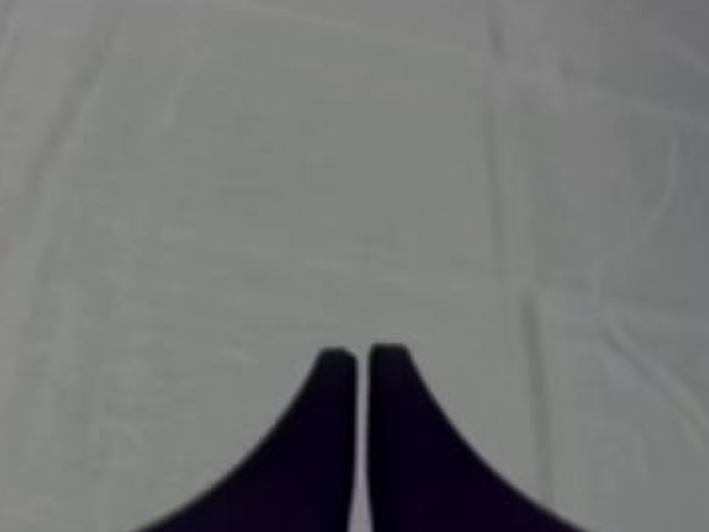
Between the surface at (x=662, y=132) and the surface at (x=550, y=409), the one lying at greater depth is the surface at (x=662, y=132).
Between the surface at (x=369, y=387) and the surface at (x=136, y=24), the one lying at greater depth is the surface at (x=136, y=24).
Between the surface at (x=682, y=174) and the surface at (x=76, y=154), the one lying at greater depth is the surface at (x=682, y=174).
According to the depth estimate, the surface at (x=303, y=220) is 14.1 inches from the camera.
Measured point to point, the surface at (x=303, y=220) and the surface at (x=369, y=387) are 10.2 inches apart.
